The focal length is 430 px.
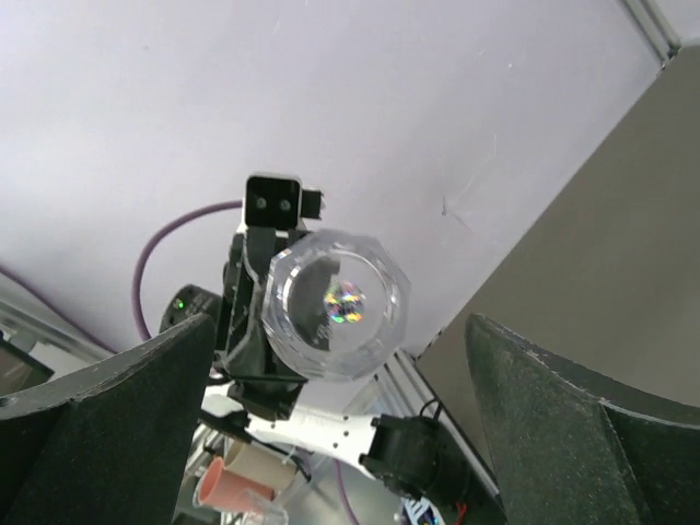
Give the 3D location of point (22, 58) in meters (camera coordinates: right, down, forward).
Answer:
(-0.441, -0.279, 0.571)

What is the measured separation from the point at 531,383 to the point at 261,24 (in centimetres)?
67.0

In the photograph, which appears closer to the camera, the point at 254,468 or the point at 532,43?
the point at 532,43

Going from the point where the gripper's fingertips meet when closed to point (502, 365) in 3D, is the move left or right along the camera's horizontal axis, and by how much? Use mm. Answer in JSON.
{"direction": "right", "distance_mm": 45}

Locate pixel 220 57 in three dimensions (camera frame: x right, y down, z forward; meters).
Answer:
(-0.190, -0.306, 0.624)

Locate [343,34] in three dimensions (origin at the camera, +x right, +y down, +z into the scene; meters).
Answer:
(-0.009, -0.355, 0.652)

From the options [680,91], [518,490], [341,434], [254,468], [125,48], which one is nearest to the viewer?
[518,490]

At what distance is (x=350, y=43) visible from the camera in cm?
65.7

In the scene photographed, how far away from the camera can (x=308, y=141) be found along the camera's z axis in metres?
0.690

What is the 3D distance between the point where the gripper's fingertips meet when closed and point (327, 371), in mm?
19

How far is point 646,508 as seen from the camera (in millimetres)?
63

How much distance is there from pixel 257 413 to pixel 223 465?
1.658ft

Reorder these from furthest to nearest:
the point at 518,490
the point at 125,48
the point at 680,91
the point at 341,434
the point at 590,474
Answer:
the point at 680,91 → the point at 125,48 → the point at 341,434 → the point at 518,490 → the point at 590,474

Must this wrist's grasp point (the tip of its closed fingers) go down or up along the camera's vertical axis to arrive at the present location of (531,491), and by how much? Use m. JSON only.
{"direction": "down", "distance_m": 0.032}

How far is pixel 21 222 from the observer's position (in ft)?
2.068

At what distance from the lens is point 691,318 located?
1.508 ft

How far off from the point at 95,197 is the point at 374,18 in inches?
19.95

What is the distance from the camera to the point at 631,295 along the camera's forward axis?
530mm

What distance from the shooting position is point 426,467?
48.7 cm

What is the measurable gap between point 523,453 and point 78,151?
71.1 cm

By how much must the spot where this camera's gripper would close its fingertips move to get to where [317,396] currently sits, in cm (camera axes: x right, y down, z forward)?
(-5.9, 23.5, 68.9)

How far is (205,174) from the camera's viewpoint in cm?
67.1

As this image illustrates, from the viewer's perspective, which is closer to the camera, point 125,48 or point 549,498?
point 549,498

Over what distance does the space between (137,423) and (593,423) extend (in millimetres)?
92

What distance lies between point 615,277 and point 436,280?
317mm

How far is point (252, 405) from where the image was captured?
387 mm

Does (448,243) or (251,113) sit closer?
(251,113)
